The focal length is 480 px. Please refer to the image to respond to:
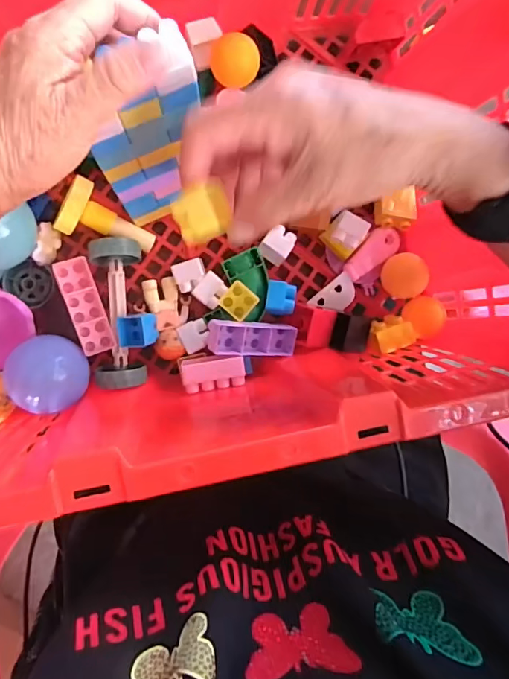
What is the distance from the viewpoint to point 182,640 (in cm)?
23.3

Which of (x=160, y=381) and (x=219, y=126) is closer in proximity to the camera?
(x=219, y=126)

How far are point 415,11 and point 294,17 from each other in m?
0.096

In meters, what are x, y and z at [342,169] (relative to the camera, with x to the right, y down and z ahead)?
(0.040, -0.078, 0.218)

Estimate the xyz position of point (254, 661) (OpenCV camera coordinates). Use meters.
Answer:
(0.000, 0.157, 0.232)

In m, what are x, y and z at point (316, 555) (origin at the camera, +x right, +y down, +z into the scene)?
(0.036, 0.127, 0.279)

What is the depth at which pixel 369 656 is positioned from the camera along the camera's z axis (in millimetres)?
229

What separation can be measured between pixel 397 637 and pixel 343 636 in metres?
0.033

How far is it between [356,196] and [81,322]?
23.2cm

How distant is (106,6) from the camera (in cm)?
22.7

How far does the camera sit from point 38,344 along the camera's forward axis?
343 millimetres

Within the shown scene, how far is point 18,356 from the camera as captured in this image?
338mm

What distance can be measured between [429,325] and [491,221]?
182 mm

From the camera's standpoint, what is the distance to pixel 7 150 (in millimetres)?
211

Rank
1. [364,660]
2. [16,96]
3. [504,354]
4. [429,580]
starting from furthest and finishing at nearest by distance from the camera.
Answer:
1. [504,354]
2. [429,580]
3. [364,660]
4. [16,96]

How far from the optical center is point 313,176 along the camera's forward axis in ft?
0.721

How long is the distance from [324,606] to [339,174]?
8.84 inches

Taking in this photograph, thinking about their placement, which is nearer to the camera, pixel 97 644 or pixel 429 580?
pixel 97 644

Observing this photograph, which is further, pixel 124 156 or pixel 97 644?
pixel 124 156

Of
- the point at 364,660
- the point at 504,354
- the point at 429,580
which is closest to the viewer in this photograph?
the point at 364,660

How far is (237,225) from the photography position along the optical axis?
247mm

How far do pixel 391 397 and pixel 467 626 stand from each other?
11.8cm

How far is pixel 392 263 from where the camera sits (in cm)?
40.0
